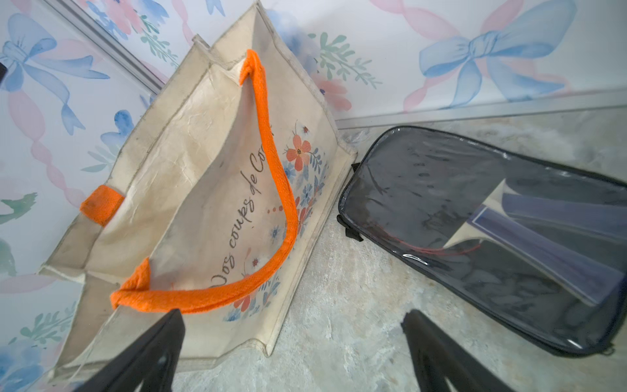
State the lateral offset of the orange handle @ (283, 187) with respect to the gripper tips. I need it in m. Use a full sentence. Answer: The sideways correction needed to align the end effector with the orange handle @ (283, 187) is 0.019 m to the left.
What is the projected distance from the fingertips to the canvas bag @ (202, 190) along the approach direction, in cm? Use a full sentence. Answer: Only counting the approach direction, the canvas bag @ (202, 190) is forward of the fingertip plane by 8.7 cm.
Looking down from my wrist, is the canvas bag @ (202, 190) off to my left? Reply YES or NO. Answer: YES
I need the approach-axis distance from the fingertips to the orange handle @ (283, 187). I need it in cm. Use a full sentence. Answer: The approach-axis offset between the TCP and the orange handle @ (283, 187) is 14.1 cm.
